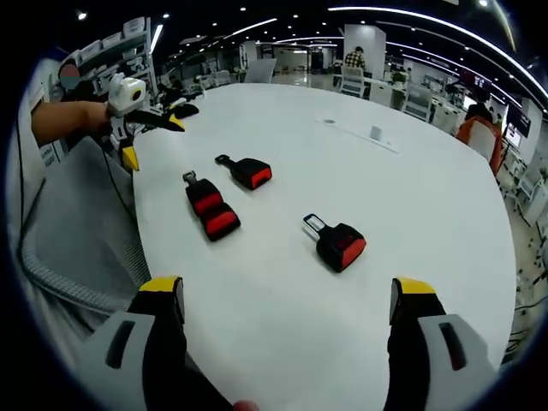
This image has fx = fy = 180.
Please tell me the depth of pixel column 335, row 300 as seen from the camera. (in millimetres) 185 mm
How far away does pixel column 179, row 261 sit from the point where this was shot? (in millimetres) 225 mm
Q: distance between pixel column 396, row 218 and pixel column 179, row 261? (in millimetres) 357 mm
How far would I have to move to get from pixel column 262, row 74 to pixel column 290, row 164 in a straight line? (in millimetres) 1613 mm
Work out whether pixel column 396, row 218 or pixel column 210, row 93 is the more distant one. pixel column 210, row 93
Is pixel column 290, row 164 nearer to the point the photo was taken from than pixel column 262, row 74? yes
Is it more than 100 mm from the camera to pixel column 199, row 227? yes
